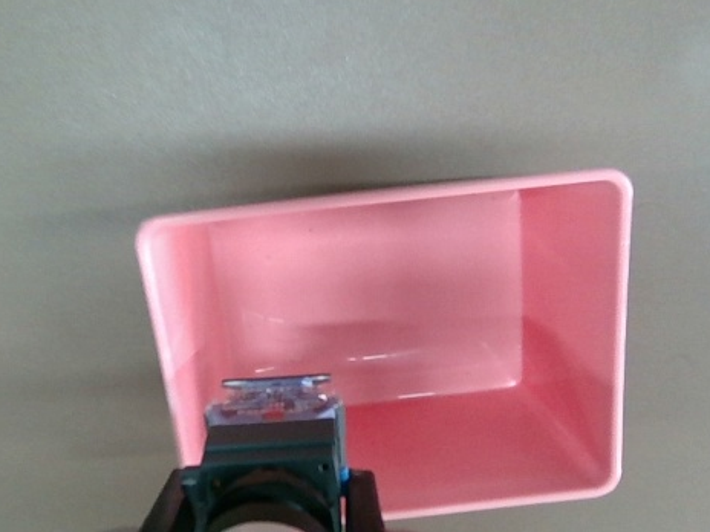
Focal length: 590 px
Along the viewing direction, how far away is the point at (542, 168)?
=> 24.7 cm
Looking at this photo, what's the depth of the pink-red box at (571, 335)?
=> 22.5 cm
Let me check the distance from the point at (687, 344) to the pink-red box at (571, 335).
=> 8.1 cm
What is the depth value of the point at (124, 320)?
=> 24.3 cm
